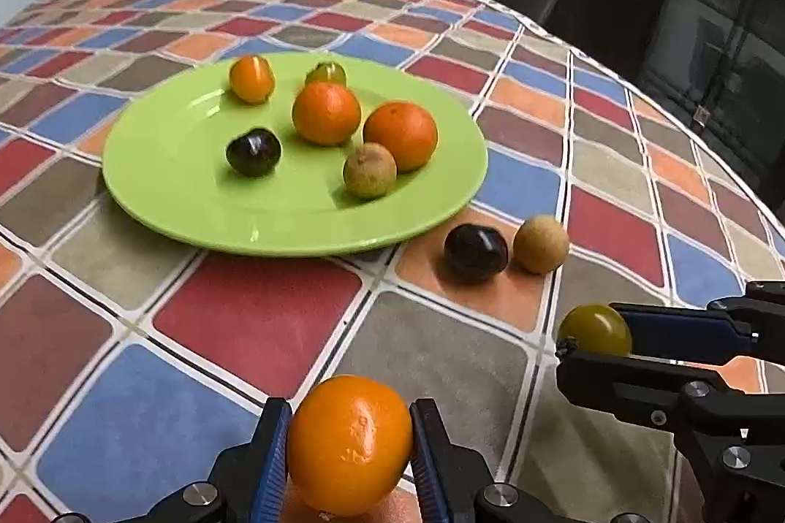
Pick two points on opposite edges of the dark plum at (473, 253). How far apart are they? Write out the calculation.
Real size: about 2.9 cm
Edges: (443, 253), (509, 253)
Apparent size = 509 - 443 = 66 px
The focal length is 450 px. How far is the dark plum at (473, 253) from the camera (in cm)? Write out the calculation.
Depth = focal length * real size / apparent size = 450 * 2.9 / 66 = 19.8 cm
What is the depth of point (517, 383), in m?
0.167
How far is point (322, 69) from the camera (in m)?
0.275
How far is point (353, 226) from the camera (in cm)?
19.0
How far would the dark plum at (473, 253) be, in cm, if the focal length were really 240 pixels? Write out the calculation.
Depth = focal length * real size / apparent size = 240 * 2.9 / 66 = 10.5 cm
